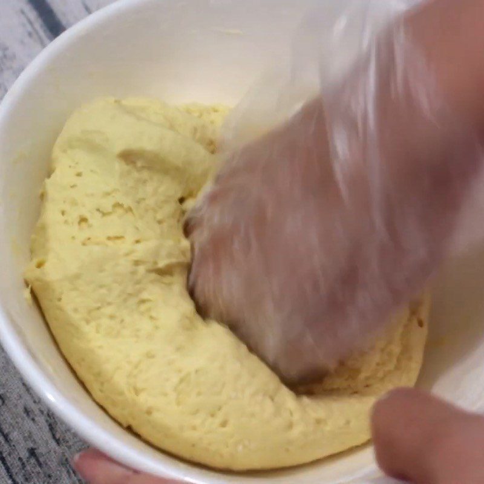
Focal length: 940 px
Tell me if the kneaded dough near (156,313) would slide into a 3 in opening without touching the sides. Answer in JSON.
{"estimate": false}

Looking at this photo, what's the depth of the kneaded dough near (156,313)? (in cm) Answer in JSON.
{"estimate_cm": 38.3}

